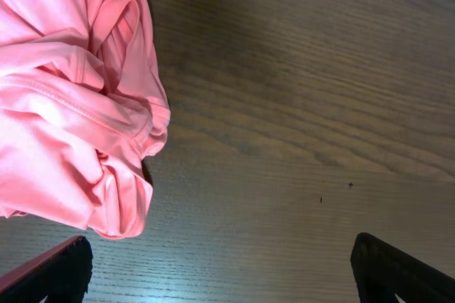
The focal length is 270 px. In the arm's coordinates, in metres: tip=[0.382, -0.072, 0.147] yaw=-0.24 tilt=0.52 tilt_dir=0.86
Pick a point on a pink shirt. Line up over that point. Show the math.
Pink shirt: pixel (57, 108)
Where the gripper would land: (170, 189)
Error right in the picture ≈ -0.079 m
Error up in the picture ≈ 0.062 m
Picture right, in the arm's axes = (cos(yaw), sin(yaw)) = (cos(-0.24), sin(-0.24)) = (0.971, -0.238)
Picture up, in the arm's axes = (-sin(yaw), cos(yaw)) = (0.238, 0.971)
Move = error right × picture right + error up × picture up = -0.079 × (0.971, -0.238) + 0.062 × (0.238, 0.971) = (-0.062, 0.079) m
New position = tip + move = (0.382, -0.072) + (-0.062, 0.079) = (0.320, 0.007) m
Distance to move = √((-0.062)² + 0.079²) = 0.100 m
Lined up already (within 0.02 m)? 0.100 ≥ 0.02, so no
